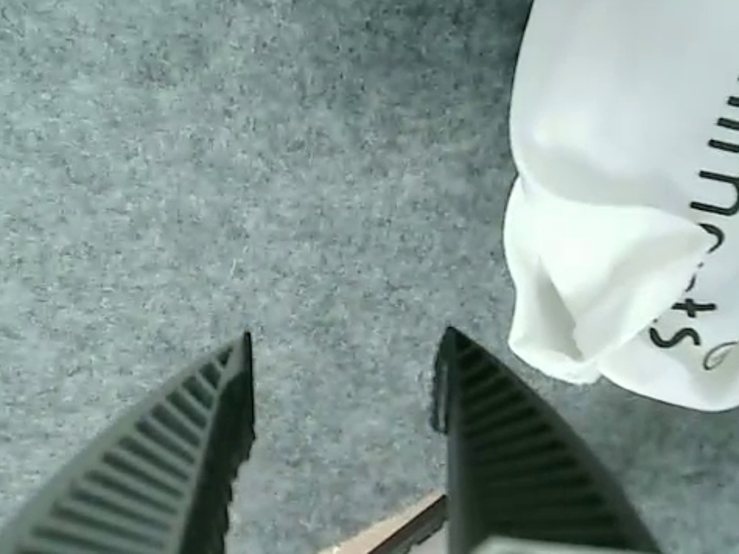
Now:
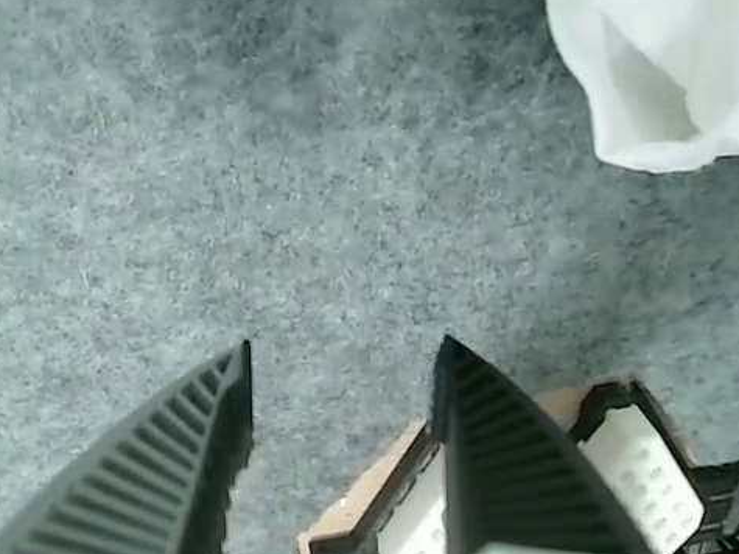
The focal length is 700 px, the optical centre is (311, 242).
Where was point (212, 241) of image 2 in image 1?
[345, 273]
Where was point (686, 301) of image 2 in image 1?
[689, 468]
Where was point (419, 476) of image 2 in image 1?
[413, 547]
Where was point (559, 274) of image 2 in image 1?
[600, 405]
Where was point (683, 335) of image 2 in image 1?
[676, 498]
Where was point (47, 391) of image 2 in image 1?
[153, 349]
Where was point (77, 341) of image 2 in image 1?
[199, 315]
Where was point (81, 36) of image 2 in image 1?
[331, 82]
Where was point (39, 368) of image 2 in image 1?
[158, 327]
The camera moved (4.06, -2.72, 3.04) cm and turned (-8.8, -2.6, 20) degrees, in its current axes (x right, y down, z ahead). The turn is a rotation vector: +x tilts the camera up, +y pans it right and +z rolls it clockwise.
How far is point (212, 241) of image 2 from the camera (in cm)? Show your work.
Match in image 1: (345, 273)
Lens distortion: small
With the camera's turn undone = (345, 273) rotated by (8.8, 2.6, -20) degrees = (367, 148)
Shift in x = 367 - 212 = 155 px
Pixels from centre = 367 - 311 = 56 px
Depth = (focal length * move right - pixels from centre * move ahead) / shift = (700 * 4.06 - 56 * 3.04) / 155 = (2842 - 170.24) / 155 = 2671.76 / 155 = 17.2 cm
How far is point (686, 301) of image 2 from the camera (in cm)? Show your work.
Match in image 1: (689, 468)
Lens distortion: small
With the camera's turn undone = (689, 468) rotated by (8.8, 2.6, -20) degrees = (758, 214)
Shift in y = 214 - 301 = -87 px
Pixels from centre = 214 - 242 = -28 px
Depth = (focal length * move down - pixels from centre * move ahead) / shift = (700 * (-2.72) - (-28) * 3.04) / (-87) = (-1904 - (-85.12)) / (-87) = -1818.88 / (-87) = 20.9 cm
